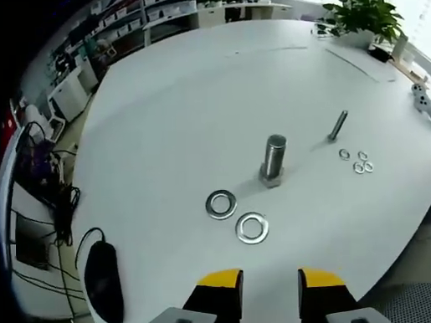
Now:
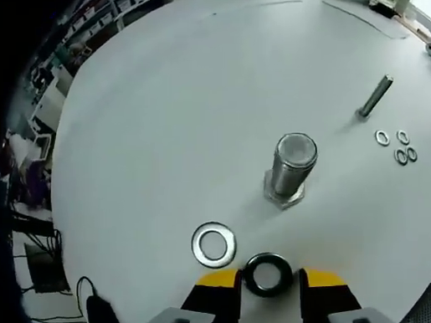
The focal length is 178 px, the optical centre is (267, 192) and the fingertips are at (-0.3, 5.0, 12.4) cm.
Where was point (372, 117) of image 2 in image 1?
[339, 140]
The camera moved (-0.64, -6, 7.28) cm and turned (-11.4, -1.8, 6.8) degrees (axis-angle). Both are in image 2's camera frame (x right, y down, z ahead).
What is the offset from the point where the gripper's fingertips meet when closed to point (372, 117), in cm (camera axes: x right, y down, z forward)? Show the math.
In image 1: (339, 140)
Lens distortion: too large to triangulate
Estimated depth ≈ 15.6 cm
Right of the camera ≈ 11.4 cm
Down from the camera ≈ -8.1 cm
Offset = (right, down, depth) - fingertips = (11.4, -8.1, 15.6) - (-0.3, 5.0, 12.4) = (11.7, -13.1, 3.2) cm
Between the fingers? no
